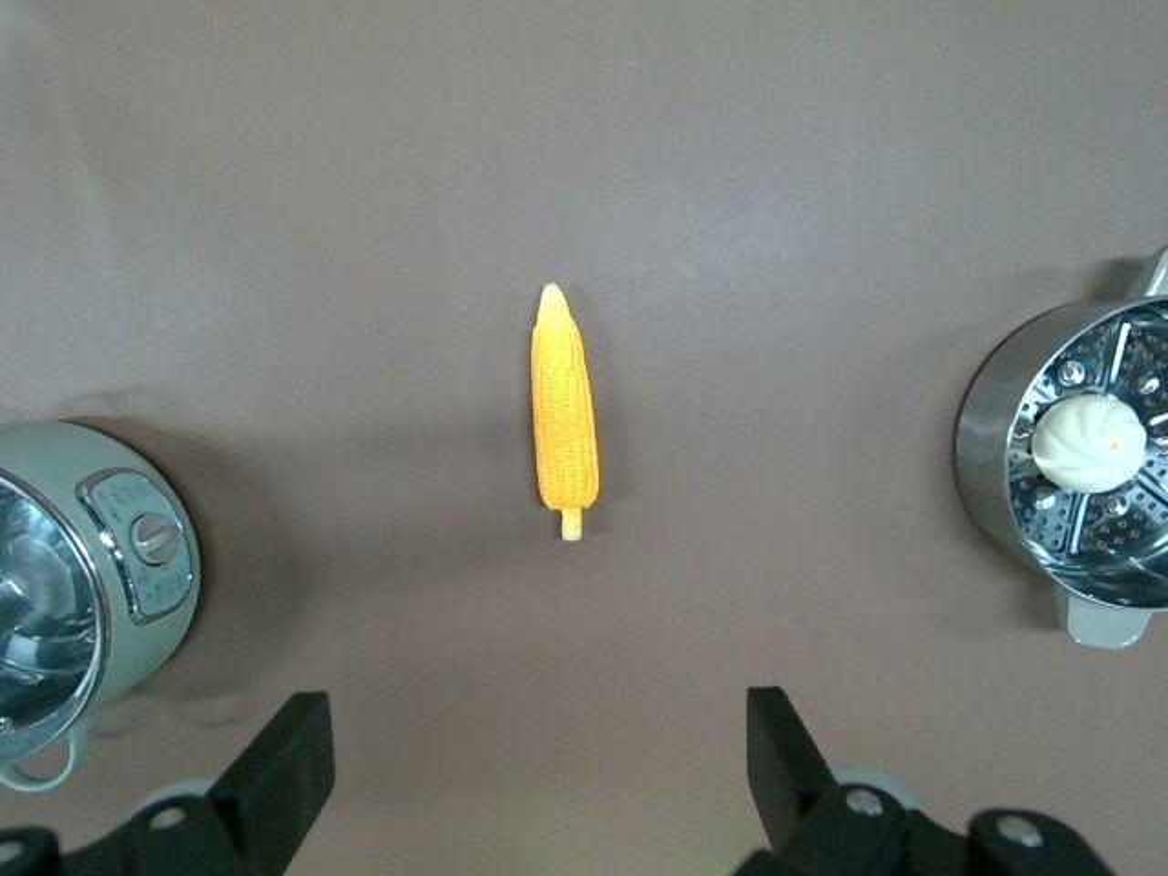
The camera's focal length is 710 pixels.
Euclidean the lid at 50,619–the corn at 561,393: 46 centimetres.
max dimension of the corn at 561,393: 21 centimetres.
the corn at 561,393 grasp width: 5 centimetres.
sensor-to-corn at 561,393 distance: 55 centimetres.
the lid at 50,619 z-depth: 58 centimetres.
